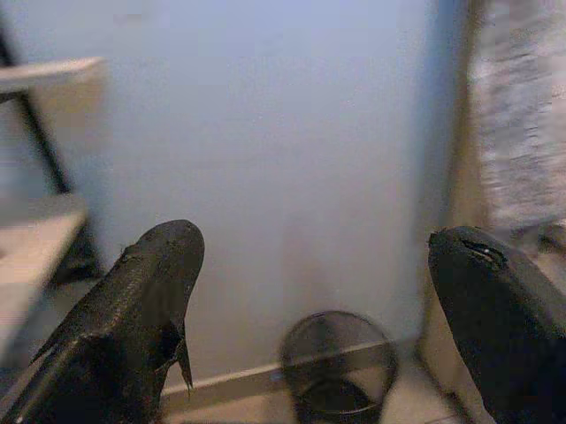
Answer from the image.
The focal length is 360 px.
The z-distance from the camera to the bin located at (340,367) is 94.6 cm.
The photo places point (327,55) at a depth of 62.1 cm.
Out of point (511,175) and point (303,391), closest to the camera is point (511,175).
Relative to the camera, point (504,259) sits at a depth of 7.3 cm.
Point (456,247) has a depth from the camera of 8.4 cm.
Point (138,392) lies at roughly 6.6 cm from the camera.
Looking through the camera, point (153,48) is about 54.3 cm away.
